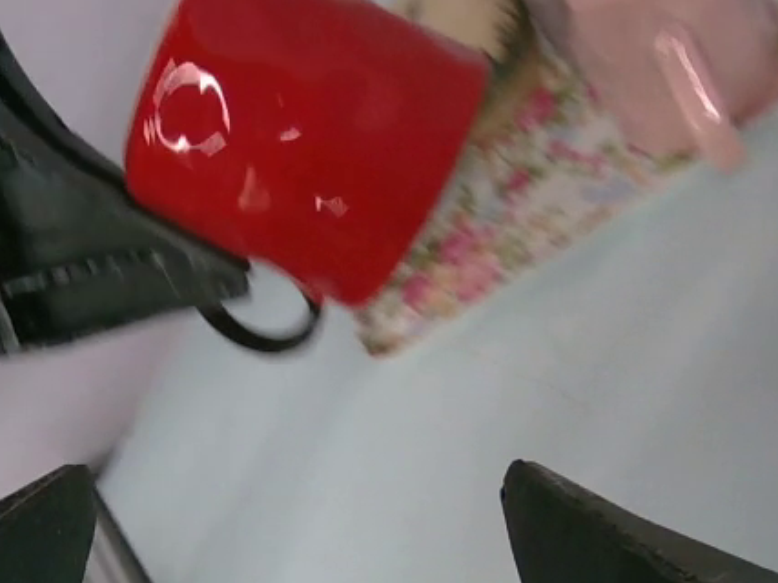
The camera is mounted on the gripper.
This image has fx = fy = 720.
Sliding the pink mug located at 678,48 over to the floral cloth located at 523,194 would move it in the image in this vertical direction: down.
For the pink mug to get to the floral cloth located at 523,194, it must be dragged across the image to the left.
